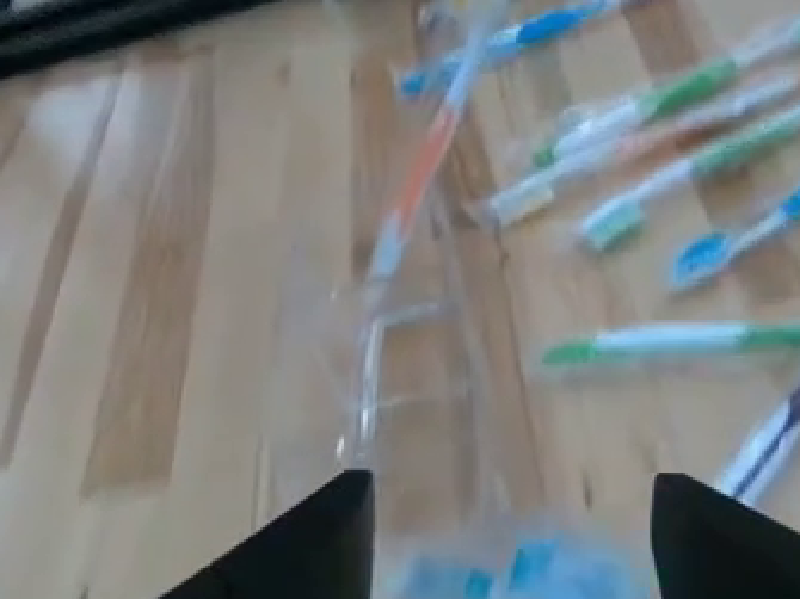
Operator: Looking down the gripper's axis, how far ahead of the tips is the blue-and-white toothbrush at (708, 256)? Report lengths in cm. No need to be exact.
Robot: Looks like 24 cm.
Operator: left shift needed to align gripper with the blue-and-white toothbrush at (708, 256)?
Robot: No.
